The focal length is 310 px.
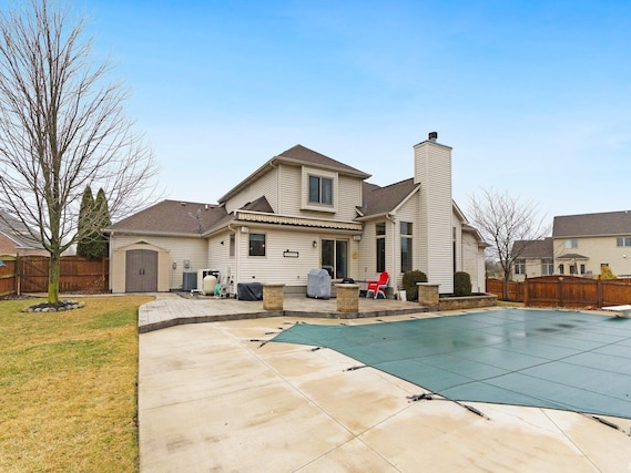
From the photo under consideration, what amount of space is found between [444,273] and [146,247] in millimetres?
13901

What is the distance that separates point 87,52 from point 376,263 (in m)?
13.1

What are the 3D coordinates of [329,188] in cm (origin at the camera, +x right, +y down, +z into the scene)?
(63, -216, 1418)

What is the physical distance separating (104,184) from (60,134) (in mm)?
1925

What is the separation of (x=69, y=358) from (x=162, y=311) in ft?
11.7

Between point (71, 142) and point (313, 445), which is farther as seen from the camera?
point (71, 142)

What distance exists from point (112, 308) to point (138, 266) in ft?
18.6

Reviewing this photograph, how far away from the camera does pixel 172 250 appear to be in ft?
53.0

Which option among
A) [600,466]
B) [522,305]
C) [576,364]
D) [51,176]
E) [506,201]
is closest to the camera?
[600,466]

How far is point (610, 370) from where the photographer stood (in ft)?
15.9

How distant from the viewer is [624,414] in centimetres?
335

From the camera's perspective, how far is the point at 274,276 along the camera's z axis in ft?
40.9

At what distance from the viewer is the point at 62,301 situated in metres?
10.1

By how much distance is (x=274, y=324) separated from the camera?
785 cm

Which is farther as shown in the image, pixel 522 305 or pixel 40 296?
pixel 522 305

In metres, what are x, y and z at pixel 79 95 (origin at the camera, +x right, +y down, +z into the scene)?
(-7.84, -4.67, 9.94)

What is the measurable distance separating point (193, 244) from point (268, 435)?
15324 millimetres

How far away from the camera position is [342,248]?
14.2 metres

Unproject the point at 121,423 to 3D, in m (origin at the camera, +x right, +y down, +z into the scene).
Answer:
(-1.89, 1.82, 2.93)

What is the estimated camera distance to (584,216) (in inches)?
1377

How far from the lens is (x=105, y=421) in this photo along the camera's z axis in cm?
297

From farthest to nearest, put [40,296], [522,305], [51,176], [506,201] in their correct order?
[506,201]
[522,305]
[40,296]
[51,176]

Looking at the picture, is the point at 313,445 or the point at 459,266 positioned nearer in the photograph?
the point at 313,445
